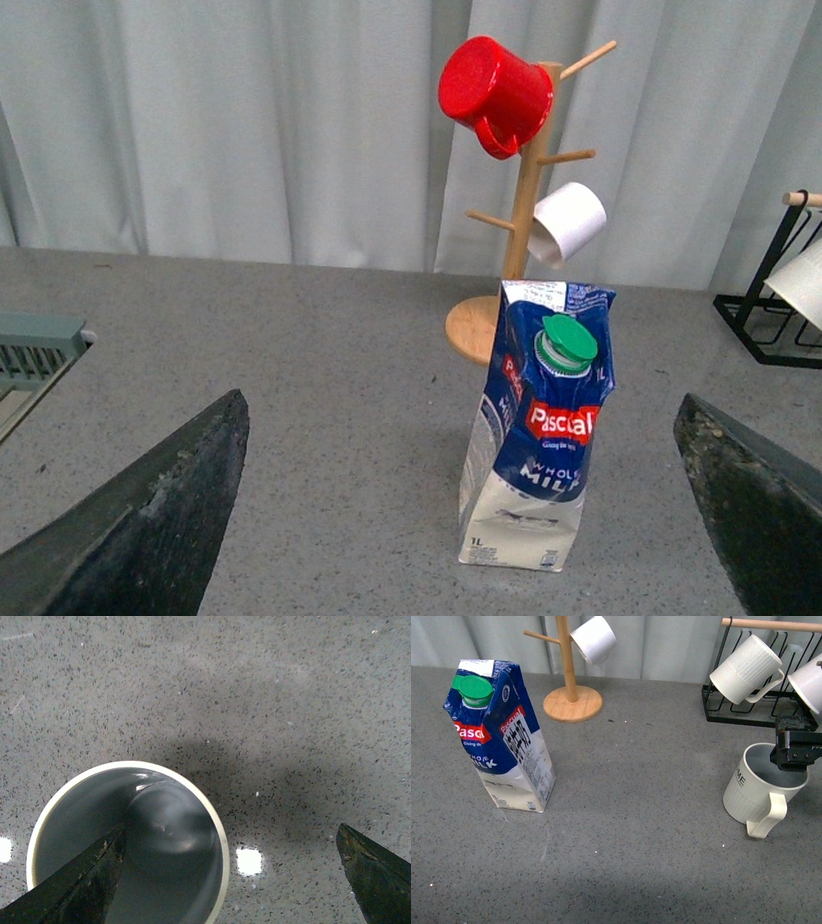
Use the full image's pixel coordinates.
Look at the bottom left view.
Q1. How far are the fingers' ends from the cup at (166, 828) (centimeters)? No need to be exact. Answer in a sentence.
A1. I'd put it at 10 centimetres.

